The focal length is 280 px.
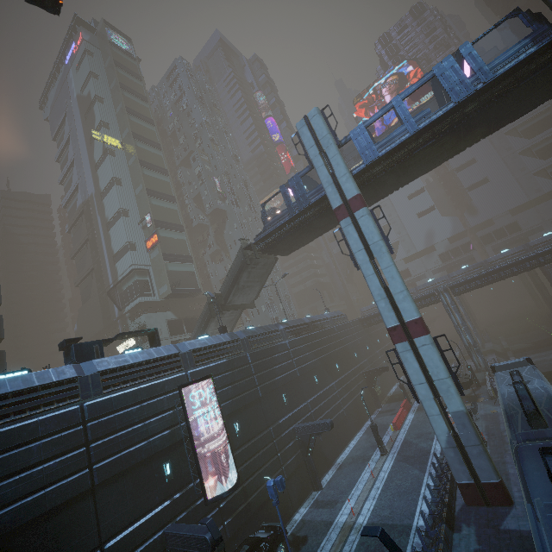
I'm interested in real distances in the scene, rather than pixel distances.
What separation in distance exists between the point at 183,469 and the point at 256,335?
39.0ft

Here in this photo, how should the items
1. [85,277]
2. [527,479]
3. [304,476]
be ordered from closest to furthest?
[527,479] < [304,476] < [85,277]

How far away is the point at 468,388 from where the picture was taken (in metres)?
29.1

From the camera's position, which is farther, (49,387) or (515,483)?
(515,483)

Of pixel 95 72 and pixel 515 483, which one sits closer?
pixel 515 483

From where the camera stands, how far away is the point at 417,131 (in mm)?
17672

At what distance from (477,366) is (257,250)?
33.1m

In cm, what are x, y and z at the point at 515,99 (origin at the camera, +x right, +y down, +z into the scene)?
(1438, -1059, 1658)

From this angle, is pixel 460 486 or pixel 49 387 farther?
pixel 460 486

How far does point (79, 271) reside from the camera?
53094mm

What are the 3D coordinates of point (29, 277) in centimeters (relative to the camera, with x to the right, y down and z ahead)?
(-6942, 36, 7781)

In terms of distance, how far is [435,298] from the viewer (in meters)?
39.4

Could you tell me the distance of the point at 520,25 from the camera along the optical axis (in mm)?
65500

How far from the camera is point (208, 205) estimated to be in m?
57.3

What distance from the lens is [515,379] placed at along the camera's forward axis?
57.3 feet

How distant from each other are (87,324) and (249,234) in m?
34.2

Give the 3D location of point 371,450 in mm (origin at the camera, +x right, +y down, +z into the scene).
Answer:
(8865, 16245, 25672)

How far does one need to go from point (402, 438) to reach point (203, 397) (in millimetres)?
19601

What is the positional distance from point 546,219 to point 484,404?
59.6 m

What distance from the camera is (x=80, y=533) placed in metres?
11.6

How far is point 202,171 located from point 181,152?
12.2m

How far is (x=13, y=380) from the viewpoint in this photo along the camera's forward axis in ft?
41.2

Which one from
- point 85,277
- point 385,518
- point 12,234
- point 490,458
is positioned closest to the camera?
point 490,458
